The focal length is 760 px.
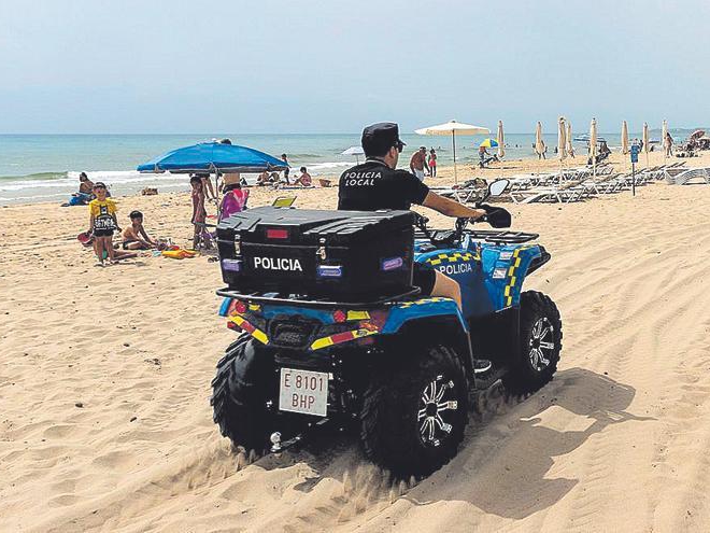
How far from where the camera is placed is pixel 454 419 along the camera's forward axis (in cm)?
415

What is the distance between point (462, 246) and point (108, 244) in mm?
8343

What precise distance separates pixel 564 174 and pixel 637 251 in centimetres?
1407

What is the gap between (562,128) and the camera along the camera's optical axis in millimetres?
28118

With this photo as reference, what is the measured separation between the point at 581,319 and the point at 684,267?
286 cm

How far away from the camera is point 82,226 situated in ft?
60.3

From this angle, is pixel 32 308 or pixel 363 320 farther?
pixel 32 308

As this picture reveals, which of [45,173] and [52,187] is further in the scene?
[45,173]

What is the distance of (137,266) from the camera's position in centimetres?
1169

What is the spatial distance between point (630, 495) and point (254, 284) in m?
2.19

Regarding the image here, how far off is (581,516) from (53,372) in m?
4.62

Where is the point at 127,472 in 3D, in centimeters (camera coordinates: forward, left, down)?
(452, 135, 122)

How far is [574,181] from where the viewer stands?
22.8 m

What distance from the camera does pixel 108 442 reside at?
196 inches

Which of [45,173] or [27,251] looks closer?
[27,251]

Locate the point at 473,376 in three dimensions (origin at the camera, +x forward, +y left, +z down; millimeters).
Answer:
(4486, -707, 652)

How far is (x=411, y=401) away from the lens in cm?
382

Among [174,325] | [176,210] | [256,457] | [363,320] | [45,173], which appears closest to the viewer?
[363,320]

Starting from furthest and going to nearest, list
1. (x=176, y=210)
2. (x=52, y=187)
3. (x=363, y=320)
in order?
(x=52, y=187), (x=176, y=210), (x=363, y=320)

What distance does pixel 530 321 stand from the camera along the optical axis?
17.1ft

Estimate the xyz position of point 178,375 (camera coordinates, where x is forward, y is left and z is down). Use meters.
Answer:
(6.25, 1.45, 0.89)

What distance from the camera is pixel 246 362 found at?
4.29 m

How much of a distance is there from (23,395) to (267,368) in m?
2.62
